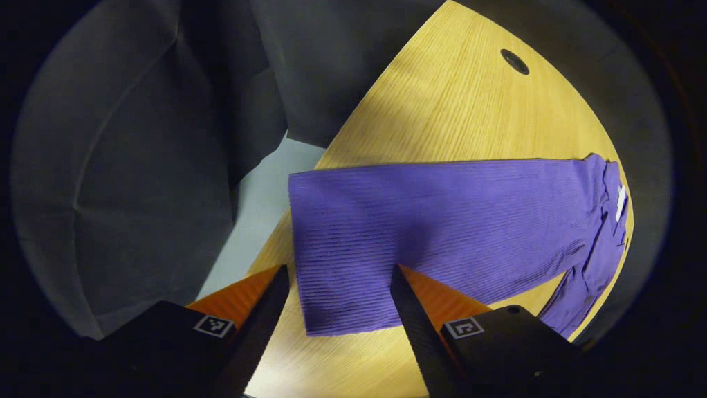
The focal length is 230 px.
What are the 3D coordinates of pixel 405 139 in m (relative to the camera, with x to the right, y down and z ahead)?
(0.035, -0.045, 0.141)

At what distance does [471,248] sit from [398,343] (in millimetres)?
101

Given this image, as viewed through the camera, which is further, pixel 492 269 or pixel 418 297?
pixel 492 269

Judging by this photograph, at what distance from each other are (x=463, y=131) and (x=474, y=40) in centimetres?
16.1

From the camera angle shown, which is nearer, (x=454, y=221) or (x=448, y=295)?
(x=448, y=295)

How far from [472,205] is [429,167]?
4.7 centimetres

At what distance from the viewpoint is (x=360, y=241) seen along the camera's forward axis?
0.13 m

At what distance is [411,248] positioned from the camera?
0.451ft

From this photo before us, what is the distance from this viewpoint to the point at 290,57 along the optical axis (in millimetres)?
429

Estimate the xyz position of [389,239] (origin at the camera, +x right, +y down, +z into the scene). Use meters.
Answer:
(0.023, 0.029, 0.135)

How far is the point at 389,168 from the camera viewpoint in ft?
0.45

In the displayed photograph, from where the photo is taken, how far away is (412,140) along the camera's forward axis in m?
0.14

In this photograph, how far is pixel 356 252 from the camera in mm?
132

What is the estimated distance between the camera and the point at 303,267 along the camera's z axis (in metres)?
0.13

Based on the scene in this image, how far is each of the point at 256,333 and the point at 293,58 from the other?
59.8 cm

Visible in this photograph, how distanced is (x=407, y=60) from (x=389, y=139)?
8.7 cm

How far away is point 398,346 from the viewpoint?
13.7 cm

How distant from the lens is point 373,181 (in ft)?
0.44

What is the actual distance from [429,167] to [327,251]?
0.09m

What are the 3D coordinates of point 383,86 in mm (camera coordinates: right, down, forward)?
(23, -92, 140)
